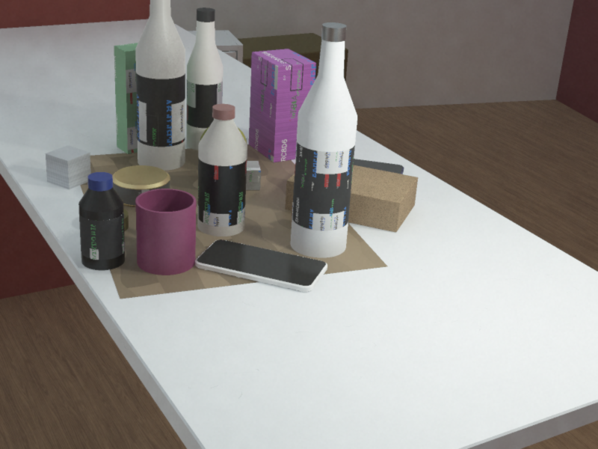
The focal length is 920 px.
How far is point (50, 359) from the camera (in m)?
2.255
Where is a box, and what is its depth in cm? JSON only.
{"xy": [277, 101], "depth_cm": 147.5}
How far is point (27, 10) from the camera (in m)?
2.229
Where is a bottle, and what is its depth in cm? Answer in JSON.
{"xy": [324, 155], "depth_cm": 115.7}
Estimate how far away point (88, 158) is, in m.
1.390
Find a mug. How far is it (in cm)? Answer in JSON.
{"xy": [166, 231], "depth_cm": 112.6}
